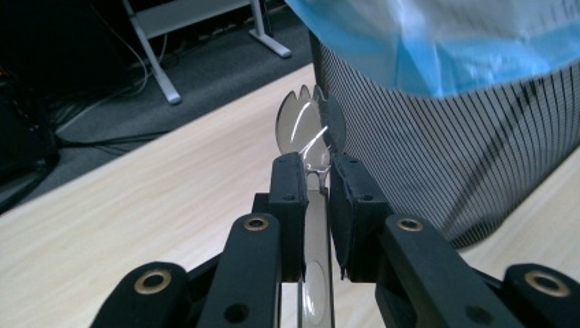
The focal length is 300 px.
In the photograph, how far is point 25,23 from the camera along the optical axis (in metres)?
1.410

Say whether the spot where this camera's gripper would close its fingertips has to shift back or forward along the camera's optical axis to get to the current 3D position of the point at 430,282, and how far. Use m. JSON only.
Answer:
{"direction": "back", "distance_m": 0.059}

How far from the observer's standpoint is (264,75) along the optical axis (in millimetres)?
1792

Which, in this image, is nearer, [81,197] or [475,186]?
[475,186]

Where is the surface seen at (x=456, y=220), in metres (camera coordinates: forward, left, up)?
(0.237, -0.133, -0.045)

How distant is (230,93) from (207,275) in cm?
171.4

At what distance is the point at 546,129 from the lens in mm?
168

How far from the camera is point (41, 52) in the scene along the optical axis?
153.4 centimetres

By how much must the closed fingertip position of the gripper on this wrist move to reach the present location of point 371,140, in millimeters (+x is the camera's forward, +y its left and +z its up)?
(92, -47, 24)

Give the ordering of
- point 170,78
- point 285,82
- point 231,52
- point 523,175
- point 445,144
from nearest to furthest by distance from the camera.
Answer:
point 445,144
point 523,175
point 285,82
point 170,78
point 231,52

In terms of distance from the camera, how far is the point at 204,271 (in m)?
0.068

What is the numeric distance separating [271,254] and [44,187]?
170.6 cm

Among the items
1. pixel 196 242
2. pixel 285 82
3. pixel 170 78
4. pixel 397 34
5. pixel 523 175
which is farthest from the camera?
pixel 170 78

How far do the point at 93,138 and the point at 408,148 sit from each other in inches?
69.50

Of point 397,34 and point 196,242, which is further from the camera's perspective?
point 196,242

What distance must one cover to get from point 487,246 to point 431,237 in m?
0.279

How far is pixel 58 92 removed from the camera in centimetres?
175.6

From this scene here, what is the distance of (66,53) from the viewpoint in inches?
60.74

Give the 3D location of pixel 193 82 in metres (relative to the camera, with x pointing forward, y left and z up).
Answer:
(1.830, 0.597, 0.504)

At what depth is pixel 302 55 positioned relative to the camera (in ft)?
6.229

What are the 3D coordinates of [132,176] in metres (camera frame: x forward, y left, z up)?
(0.410, 0.219, -0.018)

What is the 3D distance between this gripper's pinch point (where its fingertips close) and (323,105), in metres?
0.032

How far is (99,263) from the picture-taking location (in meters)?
0.324

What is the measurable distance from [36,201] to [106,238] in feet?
0.473

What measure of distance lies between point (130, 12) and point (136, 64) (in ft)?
1.317

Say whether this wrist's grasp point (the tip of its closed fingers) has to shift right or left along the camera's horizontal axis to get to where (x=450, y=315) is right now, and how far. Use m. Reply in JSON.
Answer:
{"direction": "right", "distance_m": 0.017}

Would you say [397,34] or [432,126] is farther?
[432,126]
